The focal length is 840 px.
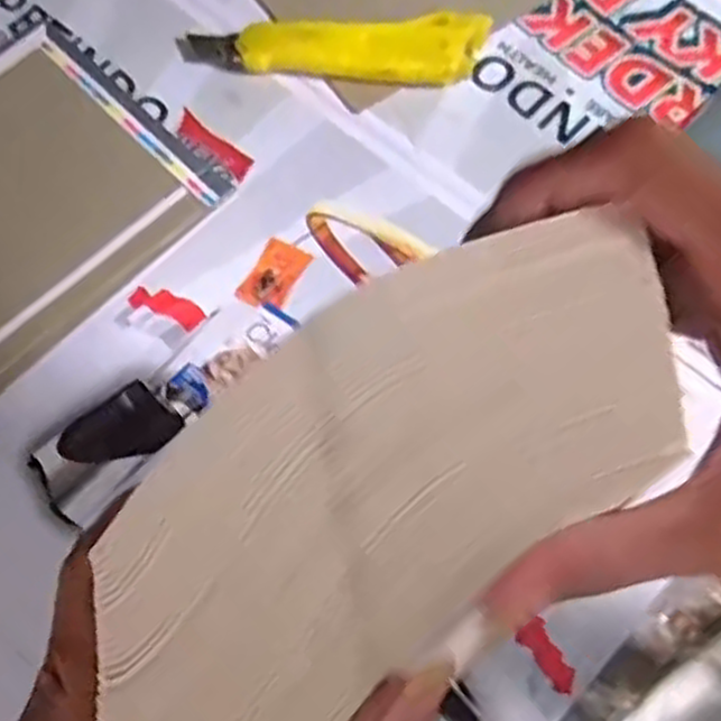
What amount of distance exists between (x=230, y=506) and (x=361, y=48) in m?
0.372

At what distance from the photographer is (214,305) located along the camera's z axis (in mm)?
440

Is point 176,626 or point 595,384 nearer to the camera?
point 176,626

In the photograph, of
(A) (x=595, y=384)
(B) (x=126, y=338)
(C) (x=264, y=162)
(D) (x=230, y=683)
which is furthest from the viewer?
(C) (x=264, y=162)

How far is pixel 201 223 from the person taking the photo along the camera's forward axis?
45.8cm

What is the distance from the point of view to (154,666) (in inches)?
6.38

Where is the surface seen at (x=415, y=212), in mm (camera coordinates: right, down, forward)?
(28, -78, 468)

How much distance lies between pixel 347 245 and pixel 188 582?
31.0cm

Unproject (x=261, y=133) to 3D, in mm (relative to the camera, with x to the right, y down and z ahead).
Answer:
(-56, -125, 479)

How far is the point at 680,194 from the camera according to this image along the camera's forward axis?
0.206 m

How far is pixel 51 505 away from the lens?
39.2 cm

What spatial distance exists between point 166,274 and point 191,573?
0.972 feet

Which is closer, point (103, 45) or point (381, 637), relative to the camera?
point (381, 637)

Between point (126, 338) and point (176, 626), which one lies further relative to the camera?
point (126, 338)

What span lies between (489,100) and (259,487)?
1.245 feet

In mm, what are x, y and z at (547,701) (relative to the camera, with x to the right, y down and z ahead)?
(82, 151, 371)

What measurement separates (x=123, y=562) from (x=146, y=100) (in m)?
0.382

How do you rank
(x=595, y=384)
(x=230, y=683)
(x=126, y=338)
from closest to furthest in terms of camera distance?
(x=230, y=683), (x=595, y=384), (x=126, y=338)

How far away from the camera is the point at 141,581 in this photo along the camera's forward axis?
16.8 centimetres

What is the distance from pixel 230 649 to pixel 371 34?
0.404 metres

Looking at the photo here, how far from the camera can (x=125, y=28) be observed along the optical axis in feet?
1.673

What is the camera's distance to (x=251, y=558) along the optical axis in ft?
0.566

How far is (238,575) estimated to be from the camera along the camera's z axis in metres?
0.171
